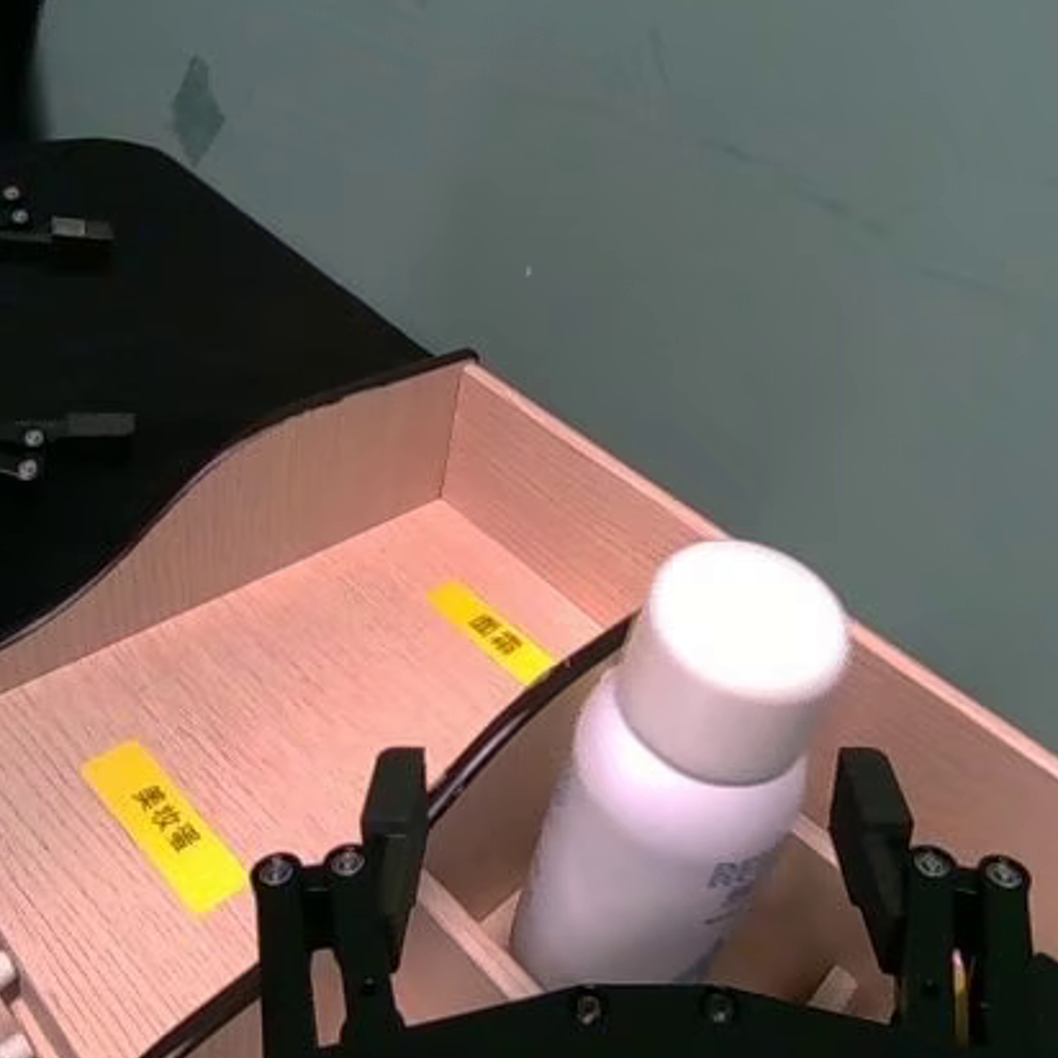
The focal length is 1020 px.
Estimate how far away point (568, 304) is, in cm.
51.5
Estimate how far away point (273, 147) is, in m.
0.655
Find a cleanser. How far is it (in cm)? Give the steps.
Position in the image: (697, 792)
Opposite edges: (575, 740), (796, 814)
Apparent size = √((796 − 575)² + (814 − 740)²) = 233 px
Real size ≈ 4.1 cm
Depth = focal length × real size / apparent size = 1020 × 4.1 / 233 = 17.9 cm
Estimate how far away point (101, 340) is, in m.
0.536
